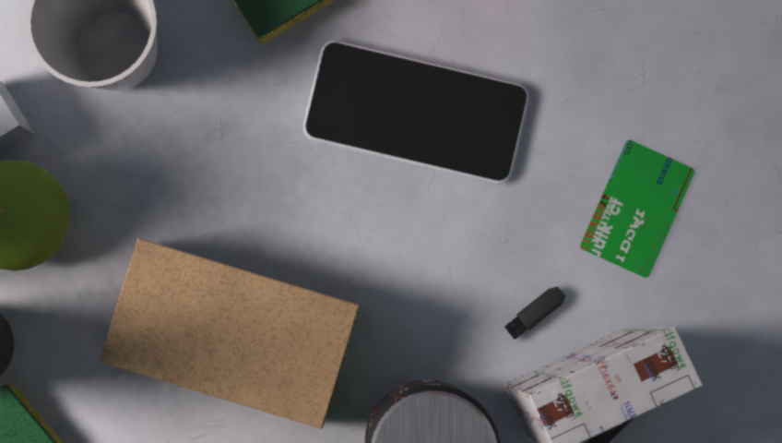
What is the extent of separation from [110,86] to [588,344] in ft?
1.239

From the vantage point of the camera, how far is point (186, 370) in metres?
1.060

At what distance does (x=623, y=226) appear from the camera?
3.743ft

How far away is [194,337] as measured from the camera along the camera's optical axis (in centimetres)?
106.1

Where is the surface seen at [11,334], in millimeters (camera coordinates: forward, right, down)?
(1124, -266, 79)

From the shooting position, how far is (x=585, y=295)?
3.733ft

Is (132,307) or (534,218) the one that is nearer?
(132,307)

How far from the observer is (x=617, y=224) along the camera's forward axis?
1.141 metres

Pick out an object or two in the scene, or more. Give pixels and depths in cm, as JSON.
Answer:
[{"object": "card", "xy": [637, 209], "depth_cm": 114.2}, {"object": "phone", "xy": [416, 112], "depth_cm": 113.6}]

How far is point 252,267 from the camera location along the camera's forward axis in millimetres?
1135

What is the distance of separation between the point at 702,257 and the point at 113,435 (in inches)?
17.12

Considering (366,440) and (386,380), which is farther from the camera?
(386,380)

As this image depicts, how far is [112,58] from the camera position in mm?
1139

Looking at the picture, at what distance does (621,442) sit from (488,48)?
0.295m

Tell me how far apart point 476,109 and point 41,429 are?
0.376 m

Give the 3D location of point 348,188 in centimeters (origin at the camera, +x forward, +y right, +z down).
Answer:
(114.0, -3.1, -2.3)

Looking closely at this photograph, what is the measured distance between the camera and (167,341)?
1.061 metres
